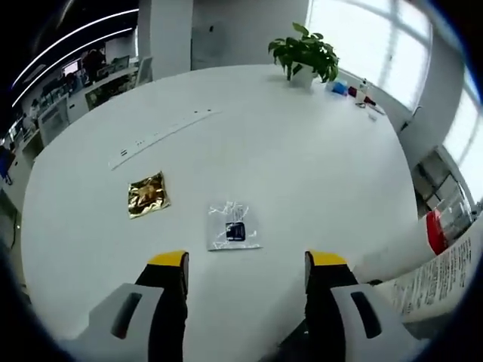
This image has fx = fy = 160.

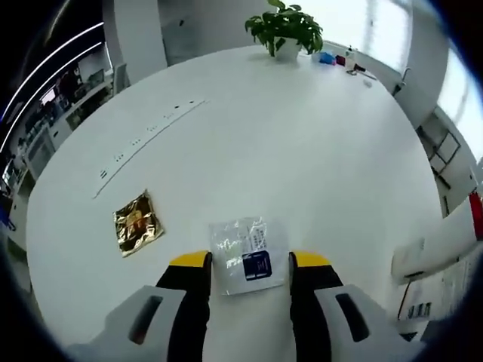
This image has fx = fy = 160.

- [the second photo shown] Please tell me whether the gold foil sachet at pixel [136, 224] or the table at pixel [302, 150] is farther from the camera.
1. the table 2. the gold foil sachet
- 1.
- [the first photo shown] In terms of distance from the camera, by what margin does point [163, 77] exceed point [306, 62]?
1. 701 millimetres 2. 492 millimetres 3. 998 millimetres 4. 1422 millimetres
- 4.
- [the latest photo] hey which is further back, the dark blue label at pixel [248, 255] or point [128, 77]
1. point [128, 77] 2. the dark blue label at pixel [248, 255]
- 1.
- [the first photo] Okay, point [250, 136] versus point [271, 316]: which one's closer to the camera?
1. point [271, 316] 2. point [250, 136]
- 1.
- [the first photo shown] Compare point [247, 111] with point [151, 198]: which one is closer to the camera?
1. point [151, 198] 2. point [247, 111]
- 1.
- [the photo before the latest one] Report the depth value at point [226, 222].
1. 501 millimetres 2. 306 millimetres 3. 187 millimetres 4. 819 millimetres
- 3.
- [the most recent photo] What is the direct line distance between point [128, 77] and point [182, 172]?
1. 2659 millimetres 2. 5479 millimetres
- 1.
